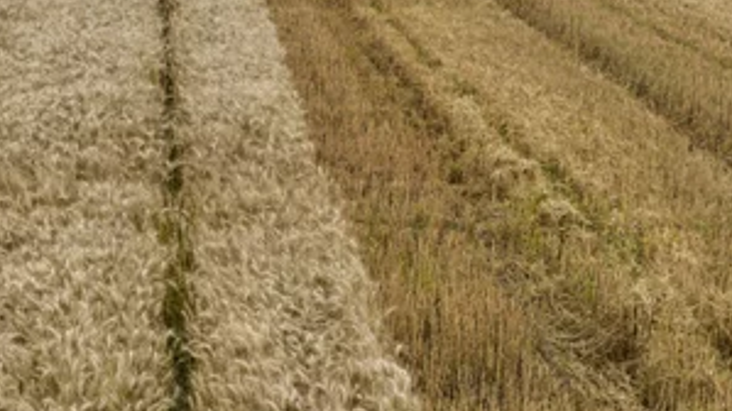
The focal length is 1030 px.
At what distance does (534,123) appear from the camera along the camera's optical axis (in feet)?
21.9

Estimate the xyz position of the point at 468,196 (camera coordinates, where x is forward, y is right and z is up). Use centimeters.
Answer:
(562, 52, 5)

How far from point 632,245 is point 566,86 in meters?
2.91

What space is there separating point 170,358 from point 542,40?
21.8ft

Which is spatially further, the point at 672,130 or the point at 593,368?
the point at 672,130

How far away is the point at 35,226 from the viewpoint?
4077 mm

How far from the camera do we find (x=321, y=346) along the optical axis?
3.39 m

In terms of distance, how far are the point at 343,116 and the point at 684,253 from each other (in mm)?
2584

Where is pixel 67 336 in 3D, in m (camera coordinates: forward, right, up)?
(3.14, -0.93, -0.41)

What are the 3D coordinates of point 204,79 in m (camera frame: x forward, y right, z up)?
(6.59, -1.04, 0.82)

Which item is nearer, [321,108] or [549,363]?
[549,363]

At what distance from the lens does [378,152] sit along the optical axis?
6100 millimetres

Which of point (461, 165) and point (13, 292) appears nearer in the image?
point (13, 292)

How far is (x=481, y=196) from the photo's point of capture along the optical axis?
561 centimetres

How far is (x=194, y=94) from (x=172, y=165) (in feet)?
4.22

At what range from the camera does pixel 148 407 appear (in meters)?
2.89

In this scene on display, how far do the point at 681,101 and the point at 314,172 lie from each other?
10.5ft

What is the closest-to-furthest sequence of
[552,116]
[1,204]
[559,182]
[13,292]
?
[13,292] → [1,204] → [559,182] → [552,116]

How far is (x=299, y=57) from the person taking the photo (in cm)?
829

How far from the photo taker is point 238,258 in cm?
404

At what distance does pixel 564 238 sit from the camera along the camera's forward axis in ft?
16.5

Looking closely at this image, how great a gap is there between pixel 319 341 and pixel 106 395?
31.5 inches

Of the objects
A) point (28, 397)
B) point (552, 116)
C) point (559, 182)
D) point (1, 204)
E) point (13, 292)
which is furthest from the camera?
point (552, 116)
